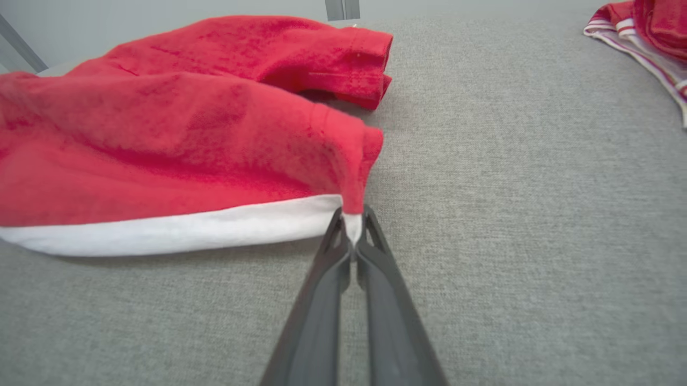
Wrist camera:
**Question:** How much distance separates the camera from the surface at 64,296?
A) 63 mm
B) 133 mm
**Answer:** B

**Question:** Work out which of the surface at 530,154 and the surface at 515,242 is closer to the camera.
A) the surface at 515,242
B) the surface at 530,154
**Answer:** A

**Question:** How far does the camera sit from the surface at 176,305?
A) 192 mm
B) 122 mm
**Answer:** B

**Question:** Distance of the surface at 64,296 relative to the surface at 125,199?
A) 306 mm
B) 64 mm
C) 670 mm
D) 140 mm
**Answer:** B

